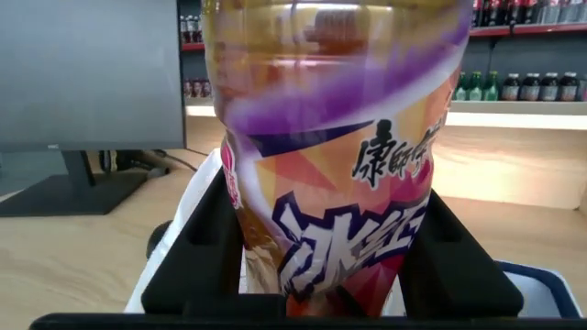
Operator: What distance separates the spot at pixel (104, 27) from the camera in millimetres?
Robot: Approximately 509 mm.
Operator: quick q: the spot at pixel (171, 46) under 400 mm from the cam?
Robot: No.
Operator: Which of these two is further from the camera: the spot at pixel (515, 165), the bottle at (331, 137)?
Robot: Farther: the spot at pixel (515, 165)
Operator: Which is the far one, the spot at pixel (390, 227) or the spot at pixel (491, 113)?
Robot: The more distant is the spot at pixel (491, 113).
